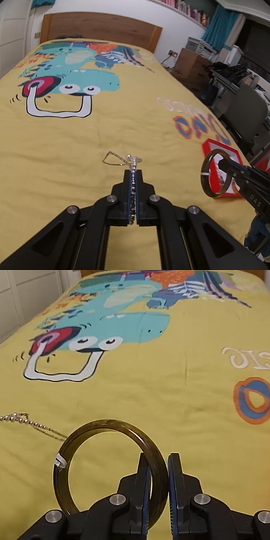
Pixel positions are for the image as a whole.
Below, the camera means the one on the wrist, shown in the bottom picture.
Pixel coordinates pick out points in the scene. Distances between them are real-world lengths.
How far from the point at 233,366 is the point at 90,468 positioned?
33.0 cm

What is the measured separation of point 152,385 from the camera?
368 millimetres

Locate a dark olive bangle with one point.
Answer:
(84, 436)

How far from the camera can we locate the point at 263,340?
1.569 feet

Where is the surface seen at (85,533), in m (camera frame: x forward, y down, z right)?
(0.060, 0.044, -0.018)

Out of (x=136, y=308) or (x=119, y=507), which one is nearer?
(x=119, y=507)

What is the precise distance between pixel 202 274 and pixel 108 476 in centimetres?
127.2

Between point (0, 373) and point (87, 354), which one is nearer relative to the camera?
point (87, 354)

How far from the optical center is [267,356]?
0.407 metres

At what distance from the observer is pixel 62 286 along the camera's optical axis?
1714 millimetres

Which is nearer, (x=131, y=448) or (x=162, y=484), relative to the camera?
(x=162, y=484)

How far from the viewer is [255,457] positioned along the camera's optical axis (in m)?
0.236

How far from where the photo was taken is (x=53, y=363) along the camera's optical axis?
49.7 cm

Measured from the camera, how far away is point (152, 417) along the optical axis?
314 mm

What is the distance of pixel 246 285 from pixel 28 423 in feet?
4.156

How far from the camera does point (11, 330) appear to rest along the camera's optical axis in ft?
3.992

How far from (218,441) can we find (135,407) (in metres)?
0.143

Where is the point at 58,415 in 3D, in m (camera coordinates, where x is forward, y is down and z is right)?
(0.353, 0.017, -0.136)

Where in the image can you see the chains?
(20, 419)
